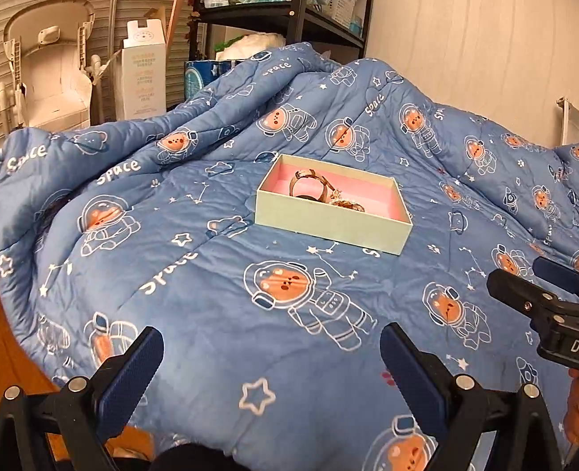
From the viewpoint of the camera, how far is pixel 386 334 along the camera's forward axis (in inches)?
4.13

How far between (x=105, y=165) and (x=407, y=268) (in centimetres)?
45.1

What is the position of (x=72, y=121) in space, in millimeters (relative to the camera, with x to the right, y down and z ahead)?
(-937, -520, 832)

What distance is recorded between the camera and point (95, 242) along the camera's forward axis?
0.819 feet

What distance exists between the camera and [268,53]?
1.897ft

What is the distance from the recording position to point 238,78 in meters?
0.551

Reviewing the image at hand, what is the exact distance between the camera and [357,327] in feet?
0.773

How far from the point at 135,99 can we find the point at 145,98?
0.028 m

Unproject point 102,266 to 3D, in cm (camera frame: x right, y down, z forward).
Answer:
(-19.0, 3.0, 22.9)

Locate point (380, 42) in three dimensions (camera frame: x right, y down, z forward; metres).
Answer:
(0.525, -1.078, 1.179)

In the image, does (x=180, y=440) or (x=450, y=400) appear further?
(x=180, y=440)

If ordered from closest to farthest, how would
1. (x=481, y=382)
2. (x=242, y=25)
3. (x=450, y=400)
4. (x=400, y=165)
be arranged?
(x=450, y=400), (x=481, y=382), (x=400, y=165), (x=242, y=25)

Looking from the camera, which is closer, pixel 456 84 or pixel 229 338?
pixel 229 338

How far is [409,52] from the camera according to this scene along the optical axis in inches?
44.42

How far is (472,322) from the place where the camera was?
26.0cm

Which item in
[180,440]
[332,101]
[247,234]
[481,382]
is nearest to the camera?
[180,440]

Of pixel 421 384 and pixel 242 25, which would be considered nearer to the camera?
pixel 421 384

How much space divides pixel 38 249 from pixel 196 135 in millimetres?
321

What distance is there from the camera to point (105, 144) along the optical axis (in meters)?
0.321

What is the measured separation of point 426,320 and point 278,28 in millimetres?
1206

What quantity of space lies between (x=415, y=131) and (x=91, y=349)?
0.713m

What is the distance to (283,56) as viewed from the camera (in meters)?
0.567

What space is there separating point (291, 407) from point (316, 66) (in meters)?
0.768
